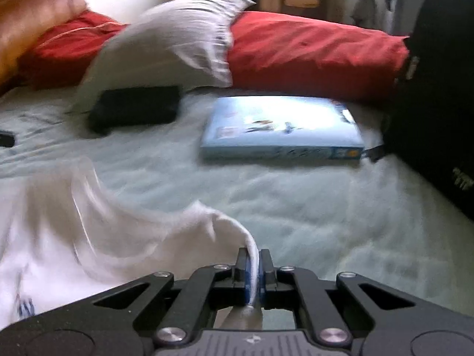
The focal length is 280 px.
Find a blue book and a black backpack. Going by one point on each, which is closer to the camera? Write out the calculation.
Blue book: pixel (245, 126), depth ≈ 45.8 cm
Black backpack: pixel (472, 120), depth ≈ 30.5 cm
Depths: 30.5 < 45.8
Closer: black backpack
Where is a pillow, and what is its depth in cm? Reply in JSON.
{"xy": [60, 56], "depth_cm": 71.3}
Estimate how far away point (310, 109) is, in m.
0.496
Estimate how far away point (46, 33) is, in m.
0.789
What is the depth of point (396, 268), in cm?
27.8
